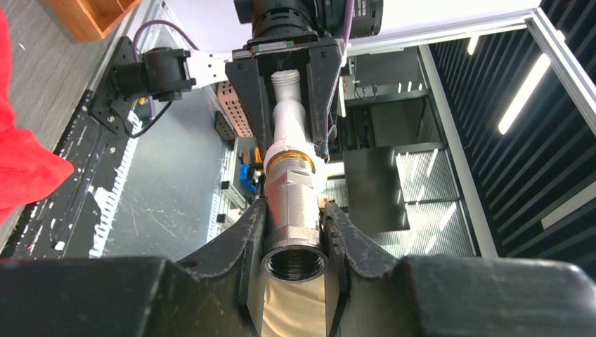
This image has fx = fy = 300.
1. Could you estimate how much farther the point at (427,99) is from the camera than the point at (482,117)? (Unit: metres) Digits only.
0.83
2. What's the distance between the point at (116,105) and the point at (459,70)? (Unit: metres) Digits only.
4.57
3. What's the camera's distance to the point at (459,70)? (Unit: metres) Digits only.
4.13
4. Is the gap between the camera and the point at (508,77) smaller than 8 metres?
Yes.
